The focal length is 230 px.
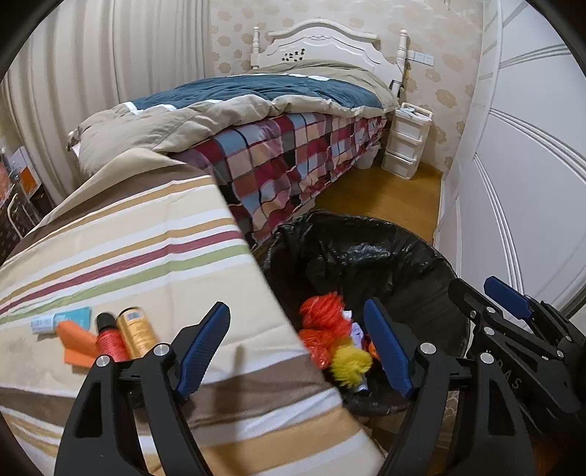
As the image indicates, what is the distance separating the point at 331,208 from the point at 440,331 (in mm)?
1079

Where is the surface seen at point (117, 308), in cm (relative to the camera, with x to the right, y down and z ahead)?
(-14.2, 5.5, 13.5)

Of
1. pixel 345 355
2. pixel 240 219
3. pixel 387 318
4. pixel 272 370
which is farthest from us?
pixel 240 219

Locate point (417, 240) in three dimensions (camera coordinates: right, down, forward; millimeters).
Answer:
(187, 2, 304)

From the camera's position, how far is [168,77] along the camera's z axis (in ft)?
4.729

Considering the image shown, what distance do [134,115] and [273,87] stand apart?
41.2cm

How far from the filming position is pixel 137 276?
158 mm

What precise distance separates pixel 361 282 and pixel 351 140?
2.930 feet

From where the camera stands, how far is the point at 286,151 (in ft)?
2.057

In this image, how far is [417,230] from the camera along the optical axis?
1.186 meters

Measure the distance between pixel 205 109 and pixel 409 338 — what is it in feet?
1.611

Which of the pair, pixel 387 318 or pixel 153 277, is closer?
pixel 387 318

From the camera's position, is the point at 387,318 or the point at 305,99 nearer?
the point at 387,318

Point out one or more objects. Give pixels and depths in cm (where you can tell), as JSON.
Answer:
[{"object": "small white-and-teal packet", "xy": [78, 317]}, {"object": "gold cylindrical spool", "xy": [135, 332], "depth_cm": 10.5}]

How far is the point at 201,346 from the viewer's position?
8.1 cm

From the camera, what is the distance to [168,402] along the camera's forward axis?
0.046m

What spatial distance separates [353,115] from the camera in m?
0.869

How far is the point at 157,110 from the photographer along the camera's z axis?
1.507 feet
